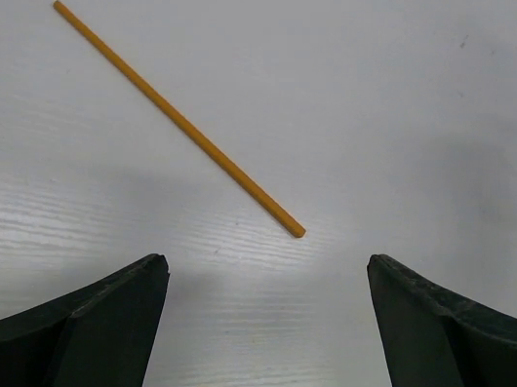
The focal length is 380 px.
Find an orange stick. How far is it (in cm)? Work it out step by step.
Pixel: (181, 122)
Edge pixels: (53, 3), (302, 236)
Apparent span = √((302 − 53)² + (236 − 3)²) = 341 px
True span ≈ 18.9 cm
Depth = focal length × true span / apparent span = 380 × 18.9 / 341 = 21.1 cm
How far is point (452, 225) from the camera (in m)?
0.318
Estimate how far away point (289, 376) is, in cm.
23.5
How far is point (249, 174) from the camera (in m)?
0.239
